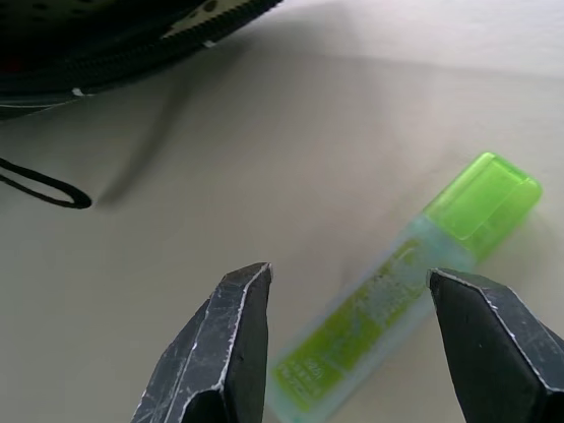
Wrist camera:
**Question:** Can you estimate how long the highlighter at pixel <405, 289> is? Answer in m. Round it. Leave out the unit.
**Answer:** 0.11

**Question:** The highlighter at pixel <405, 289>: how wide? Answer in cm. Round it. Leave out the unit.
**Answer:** 2

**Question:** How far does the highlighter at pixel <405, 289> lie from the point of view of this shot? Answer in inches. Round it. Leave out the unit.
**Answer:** 5

